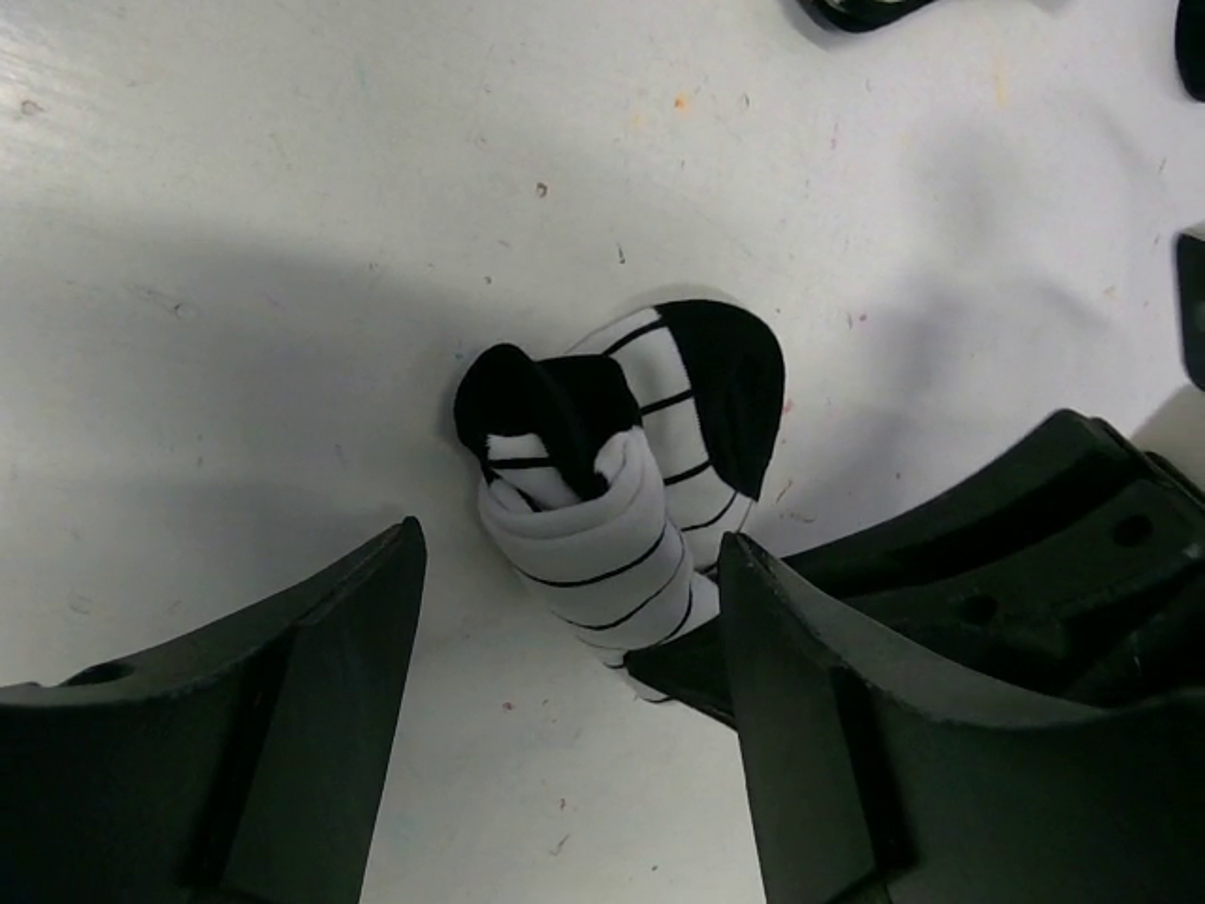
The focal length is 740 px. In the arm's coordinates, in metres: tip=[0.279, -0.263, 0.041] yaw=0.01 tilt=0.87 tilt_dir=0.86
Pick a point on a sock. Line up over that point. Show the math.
Sock: at (705, 371)
Going straight down, the gripper lands at: (549, 533)
Offset right in the picture ≈ 0.051 m
Offset up in the picture ≈ 0.028 m
Picture right, in the arm's axes = (cos(yaw), sin(yaw)) = (cos(0.01), sin(0.01)) = (1.000, 0.010)
Picture up, in the arm's axes = (-sin(yaw), cos(yaw)) = (-0.010, 1.000)
Move = offset right × picture right + offset up × picture up = 0.051 × (1.000, 0.010) + 0.028 × (-0.010, 1.000) = (0.051, 0.029) m
Goal = tip + move = (0.279, -0.263) + (0.051, 0.029) = (0.330, -0.234) m
Distance to move = √(0.051² + 0.029²) = 0.059 m
Lined up before the move (within 0.02 m)? 0.059 ≥ 0.02, so no
